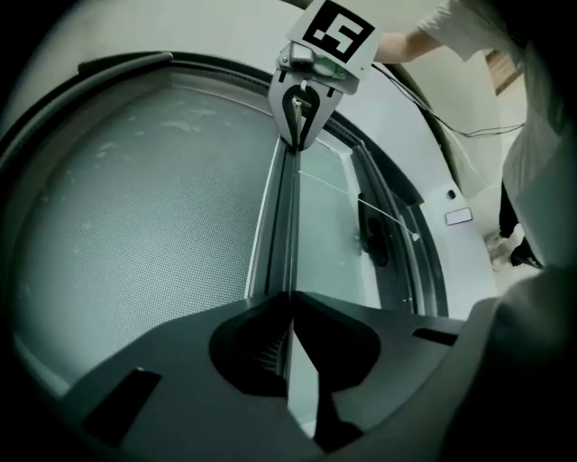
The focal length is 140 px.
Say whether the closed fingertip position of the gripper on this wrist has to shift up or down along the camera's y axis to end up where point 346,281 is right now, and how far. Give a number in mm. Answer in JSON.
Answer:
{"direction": "down", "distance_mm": 44}

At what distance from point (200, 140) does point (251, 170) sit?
0.11 meters

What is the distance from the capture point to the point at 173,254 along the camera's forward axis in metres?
0.12

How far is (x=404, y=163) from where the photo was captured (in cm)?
53.4

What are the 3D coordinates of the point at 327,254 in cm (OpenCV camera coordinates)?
(6.8, 4.4, 23.0)

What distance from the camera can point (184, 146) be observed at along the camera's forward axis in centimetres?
16.5

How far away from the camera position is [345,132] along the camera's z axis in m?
0.41

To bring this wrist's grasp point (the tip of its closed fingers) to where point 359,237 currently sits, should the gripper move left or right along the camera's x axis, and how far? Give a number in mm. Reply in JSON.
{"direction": "right", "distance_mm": 157}

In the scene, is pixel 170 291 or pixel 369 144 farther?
pixel 369 144

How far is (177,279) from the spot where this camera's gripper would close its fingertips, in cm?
12.2

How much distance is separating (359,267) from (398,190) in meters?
0.71

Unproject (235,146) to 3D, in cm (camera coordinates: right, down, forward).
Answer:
(-9.3, -14.6, 21.1)

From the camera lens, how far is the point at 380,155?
50.0 centimetres

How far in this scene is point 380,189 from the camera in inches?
12.37

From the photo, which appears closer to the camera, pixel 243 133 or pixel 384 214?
pixel 243 133

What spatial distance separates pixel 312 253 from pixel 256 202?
0.12 m

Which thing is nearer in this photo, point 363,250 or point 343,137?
point 363,250

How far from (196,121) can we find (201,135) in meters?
0.05

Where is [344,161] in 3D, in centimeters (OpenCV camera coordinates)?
(20.4, -24.3, 44.4)

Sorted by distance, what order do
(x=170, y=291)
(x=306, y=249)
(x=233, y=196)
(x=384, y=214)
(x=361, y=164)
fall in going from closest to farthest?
(x=170, y=291) → (x=233, y=196) → (x=306, y=249) → (x=384, y=214) → (x=361, y=164)

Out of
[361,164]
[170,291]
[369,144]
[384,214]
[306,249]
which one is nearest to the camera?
[170,291]

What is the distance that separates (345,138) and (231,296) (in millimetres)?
564

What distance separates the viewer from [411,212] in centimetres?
73.7

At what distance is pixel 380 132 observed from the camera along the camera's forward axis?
1.421 ft

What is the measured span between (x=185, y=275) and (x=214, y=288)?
3.3 cm

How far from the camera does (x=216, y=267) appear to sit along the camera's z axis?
13.5 centimetres

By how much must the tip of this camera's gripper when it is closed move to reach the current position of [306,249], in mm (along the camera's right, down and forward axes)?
(21, -21, 102)
